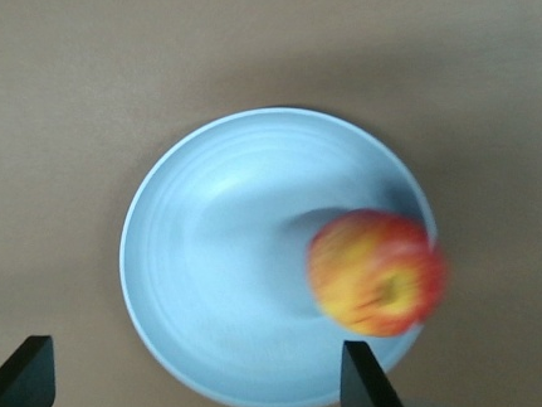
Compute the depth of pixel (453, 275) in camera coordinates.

approx. 34.6cm

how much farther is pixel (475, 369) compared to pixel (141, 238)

approx. 4.7cm

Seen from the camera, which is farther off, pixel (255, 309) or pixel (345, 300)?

pixel (255, 309)

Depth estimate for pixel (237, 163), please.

approx. 31.3cm

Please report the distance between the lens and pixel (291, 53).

approx. 30.9cm

